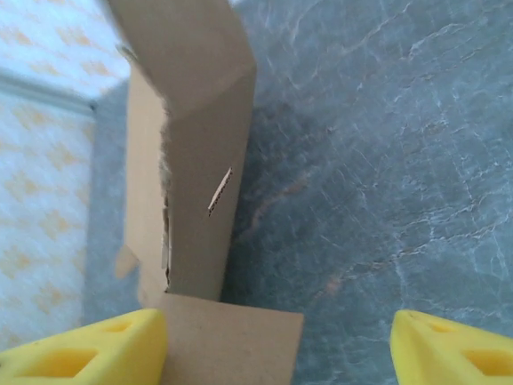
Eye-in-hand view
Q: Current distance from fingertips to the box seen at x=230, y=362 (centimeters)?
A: 1.6 cm
